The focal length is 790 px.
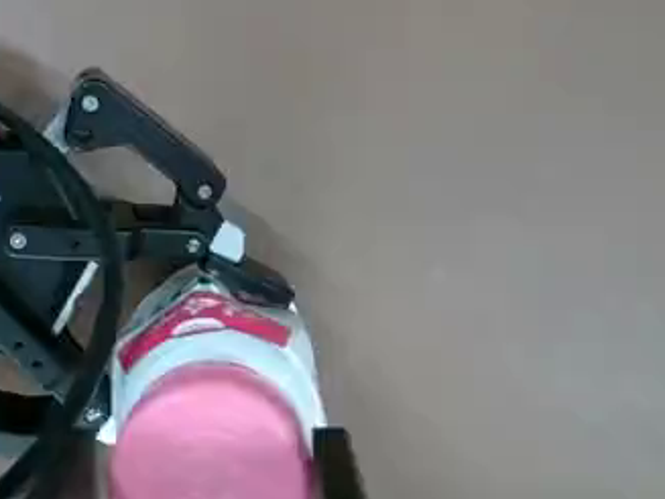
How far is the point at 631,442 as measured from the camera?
382mm

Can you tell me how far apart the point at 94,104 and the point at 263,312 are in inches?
3.19

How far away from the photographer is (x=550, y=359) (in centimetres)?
37.6

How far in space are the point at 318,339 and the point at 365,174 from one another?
0.078 meters

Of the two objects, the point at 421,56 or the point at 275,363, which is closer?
the point at 275,363

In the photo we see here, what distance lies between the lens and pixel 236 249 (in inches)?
10.25

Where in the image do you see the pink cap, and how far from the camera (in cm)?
(210, 481), 15.4 cm

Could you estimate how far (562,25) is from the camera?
0.378 metres

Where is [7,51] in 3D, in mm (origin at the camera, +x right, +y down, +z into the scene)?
(-148, -90, 340)

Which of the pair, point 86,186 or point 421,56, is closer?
point 86,186

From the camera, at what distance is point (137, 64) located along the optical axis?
1.145ft

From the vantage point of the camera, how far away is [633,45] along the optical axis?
383 millimetres

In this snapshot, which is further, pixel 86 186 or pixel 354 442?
pixel 354 442

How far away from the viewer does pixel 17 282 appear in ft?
0.740

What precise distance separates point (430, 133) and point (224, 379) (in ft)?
0.768

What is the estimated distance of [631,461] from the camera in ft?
1.251

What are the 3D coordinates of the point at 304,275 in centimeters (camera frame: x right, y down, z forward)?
(-1.4, 1.1, 35.9)

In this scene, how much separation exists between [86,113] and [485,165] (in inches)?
7.93
